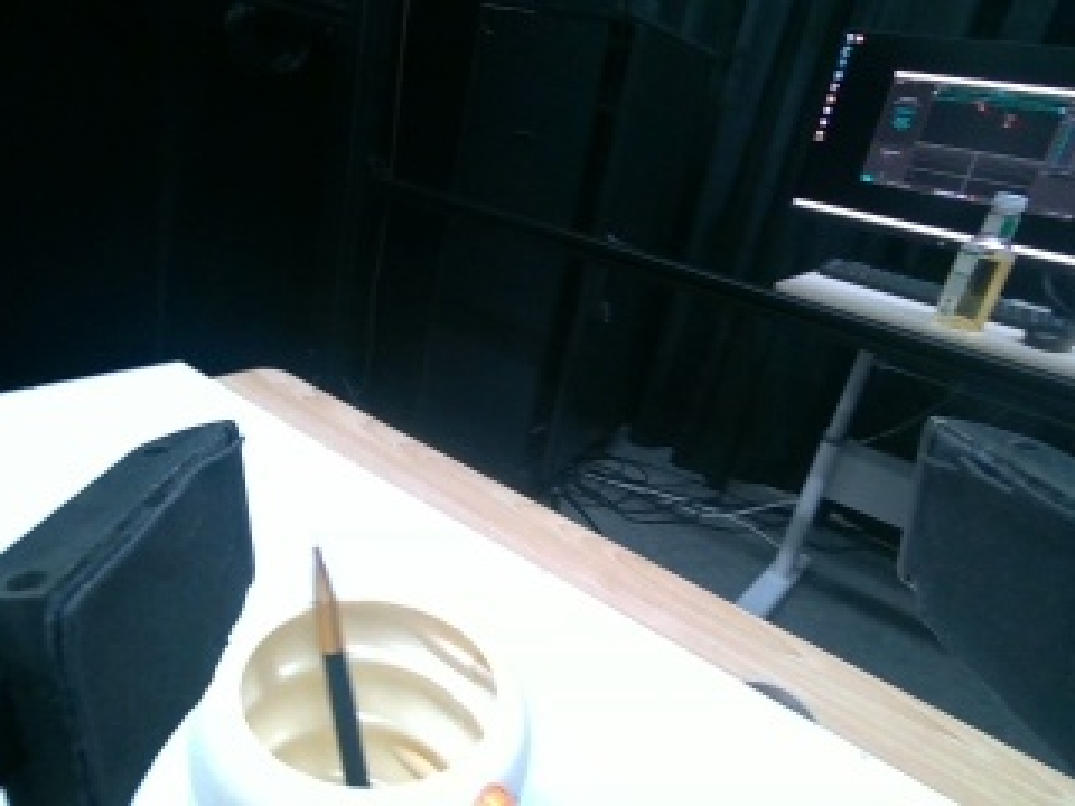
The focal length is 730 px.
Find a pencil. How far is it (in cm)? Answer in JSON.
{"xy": [344, 696], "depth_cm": 22.1}
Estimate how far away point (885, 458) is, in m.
1.569
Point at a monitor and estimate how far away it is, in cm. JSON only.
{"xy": [959, 119], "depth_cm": 133.4}
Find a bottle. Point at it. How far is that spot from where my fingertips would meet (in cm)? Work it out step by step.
Where the fingertips would meet: at (567, 445), depth ≈ 11.2 cm
Bottle: at (982, 263), depth ≈ 109.6 cm
Forward = object depth - fingertip depth = 109.6 - 11.2 = 98.4 cm
Right of the fingertips ≈ 70.6 cm
Down from the fingertips ≈ -21.7 cm
Total distance = √(forward² + right² + down²) = √(98.4² + 70.6² + (-21.7)²) = 123.0 cm
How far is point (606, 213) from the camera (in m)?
1.574
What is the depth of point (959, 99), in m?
1.327
